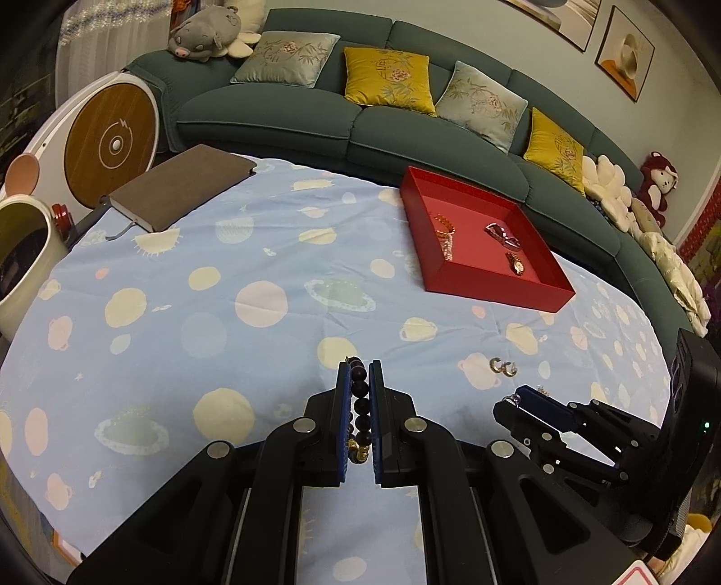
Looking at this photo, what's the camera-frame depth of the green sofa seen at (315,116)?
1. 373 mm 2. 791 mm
2.
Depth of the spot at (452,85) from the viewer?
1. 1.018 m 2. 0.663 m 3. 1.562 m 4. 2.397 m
1.
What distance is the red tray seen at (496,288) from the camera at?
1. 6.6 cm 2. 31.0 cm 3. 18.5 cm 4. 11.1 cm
2.
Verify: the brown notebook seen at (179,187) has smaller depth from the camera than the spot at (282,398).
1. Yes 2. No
2.
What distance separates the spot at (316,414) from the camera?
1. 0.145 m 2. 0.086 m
2.
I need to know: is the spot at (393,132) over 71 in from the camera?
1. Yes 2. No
2.
